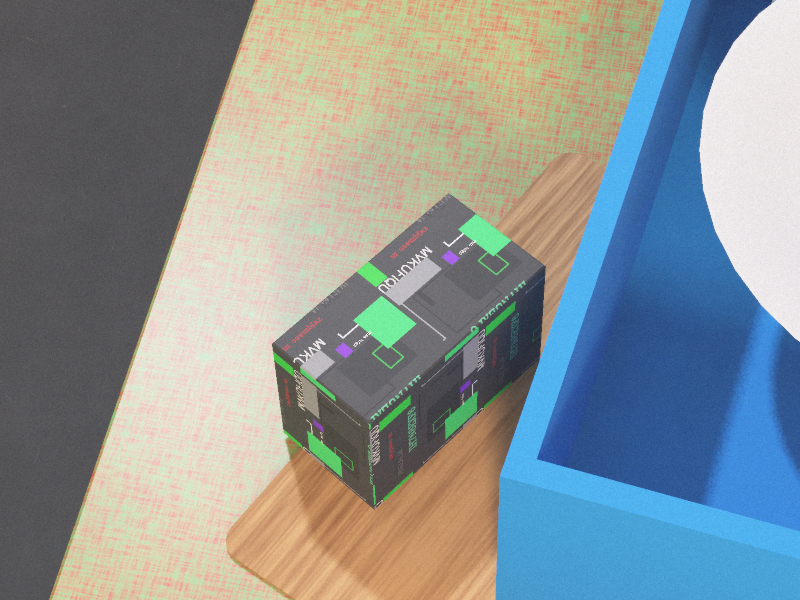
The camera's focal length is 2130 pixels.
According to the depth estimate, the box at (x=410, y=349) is 0.946 metres from the camera.
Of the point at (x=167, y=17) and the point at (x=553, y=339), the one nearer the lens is the point at (x=553, y=339).
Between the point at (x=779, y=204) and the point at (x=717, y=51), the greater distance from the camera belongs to the point at (x=717, y=51).
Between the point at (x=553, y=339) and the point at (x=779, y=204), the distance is 0.154 metres.
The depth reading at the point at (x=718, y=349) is 1.034 metres.
